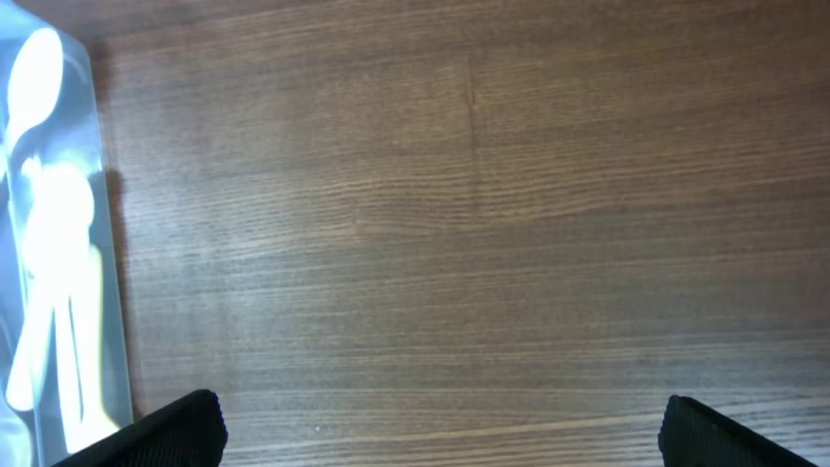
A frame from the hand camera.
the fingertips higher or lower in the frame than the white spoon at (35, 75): Lower
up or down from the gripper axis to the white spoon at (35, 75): Up
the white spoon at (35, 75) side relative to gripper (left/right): Left
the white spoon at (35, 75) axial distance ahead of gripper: 0.219 m
